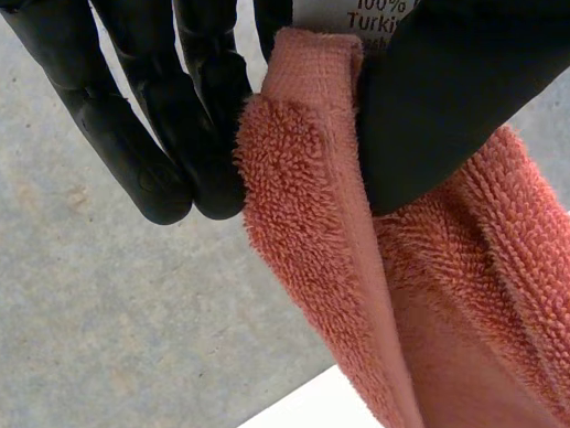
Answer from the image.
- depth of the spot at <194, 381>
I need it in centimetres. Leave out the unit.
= 62.7
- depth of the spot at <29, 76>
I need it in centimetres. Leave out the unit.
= 54.7
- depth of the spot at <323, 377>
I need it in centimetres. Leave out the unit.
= 68.3
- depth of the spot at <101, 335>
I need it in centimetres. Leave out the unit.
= 58.4
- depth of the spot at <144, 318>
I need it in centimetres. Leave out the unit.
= 60.3
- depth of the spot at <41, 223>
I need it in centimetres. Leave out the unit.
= 56.1
